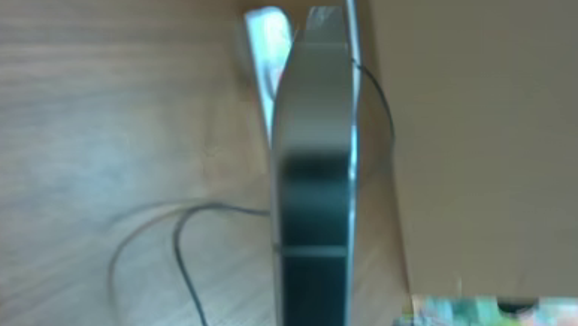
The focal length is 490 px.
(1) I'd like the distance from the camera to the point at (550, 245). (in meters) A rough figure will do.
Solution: 0.84
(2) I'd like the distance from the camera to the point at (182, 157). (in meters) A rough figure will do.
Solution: 0.47
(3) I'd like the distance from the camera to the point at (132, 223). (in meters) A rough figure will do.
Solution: 0.41
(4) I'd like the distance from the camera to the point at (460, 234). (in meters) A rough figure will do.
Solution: 0.92
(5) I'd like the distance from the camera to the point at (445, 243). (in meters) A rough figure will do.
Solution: 0.94
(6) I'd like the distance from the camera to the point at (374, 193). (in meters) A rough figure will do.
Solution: 0.86
